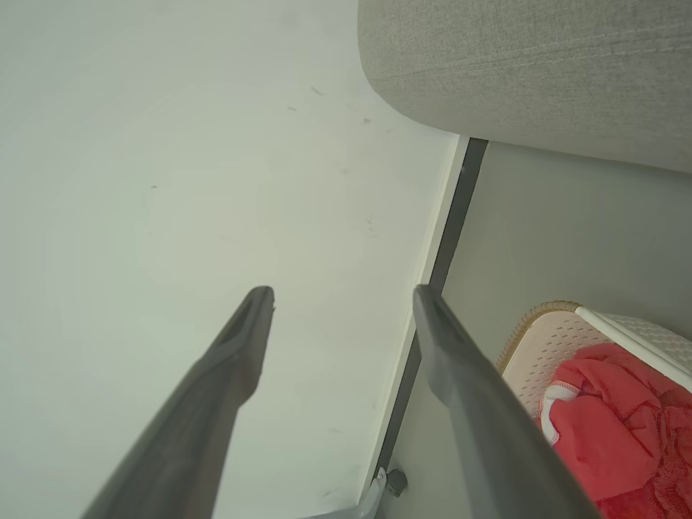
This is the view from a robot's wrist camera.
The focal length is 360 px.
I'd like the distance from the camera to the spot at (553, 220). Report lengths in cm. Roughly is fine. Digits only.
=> 53
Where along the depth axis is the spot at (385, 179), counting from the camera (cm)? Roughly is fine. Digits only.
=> 66
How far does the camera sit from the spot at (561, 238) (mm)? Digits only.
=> 513
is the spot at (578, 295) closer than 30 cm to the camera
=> no
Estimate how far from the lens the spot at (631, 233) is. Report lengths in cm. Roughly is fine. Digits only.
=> 42
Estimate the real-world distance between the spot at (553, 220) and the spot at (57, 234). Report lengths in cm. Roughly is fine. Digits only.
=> 79
